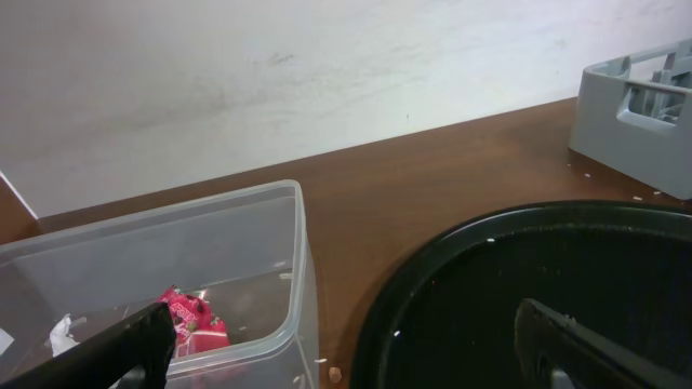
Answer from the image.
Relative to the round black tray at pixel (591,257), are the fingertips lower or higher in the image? Lower.
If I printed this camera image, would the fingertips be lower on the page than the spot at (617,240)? Yes.
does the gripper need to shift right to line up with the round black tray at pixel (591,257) Yes.
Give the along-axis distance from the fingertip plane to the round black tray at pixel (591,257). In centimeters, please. 17.8 centimeters.
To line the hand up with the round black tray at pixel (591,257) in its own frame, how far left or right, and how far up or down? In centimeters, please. 21.4 centimeters to the right, 11.0 centimeters down.
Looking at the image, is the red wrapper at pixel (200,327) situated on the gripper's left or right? Left.
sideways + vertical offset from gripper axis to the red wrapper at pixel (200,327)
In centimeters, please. 12.9 centimeters to the left, 17.0 centimeters down.
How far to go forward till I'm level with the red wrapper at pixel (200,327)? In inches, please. 6.1 inches.
